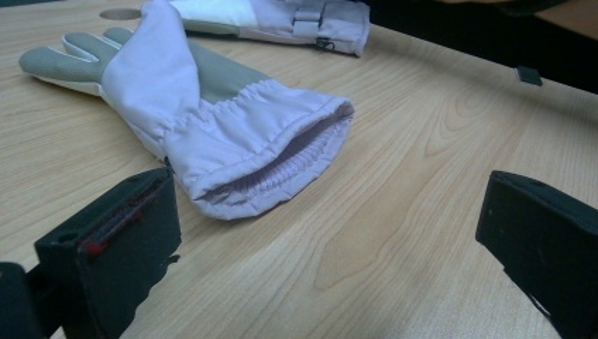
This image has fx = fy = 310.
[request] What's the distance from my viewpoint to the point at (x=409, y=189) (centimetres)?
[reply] 18.4 cm
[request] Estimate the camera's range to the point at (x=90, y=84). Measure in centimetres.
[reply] 20.9 cm
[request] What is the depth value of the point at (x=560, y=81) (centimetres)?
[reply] 34.7 cm
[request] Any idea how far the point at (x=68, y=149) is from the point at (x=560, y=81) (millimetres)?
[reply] 476 mm
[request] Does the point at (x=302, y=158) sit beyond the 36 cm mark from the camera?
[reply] No
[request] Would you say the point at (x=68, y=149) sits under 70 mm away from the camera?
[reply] No
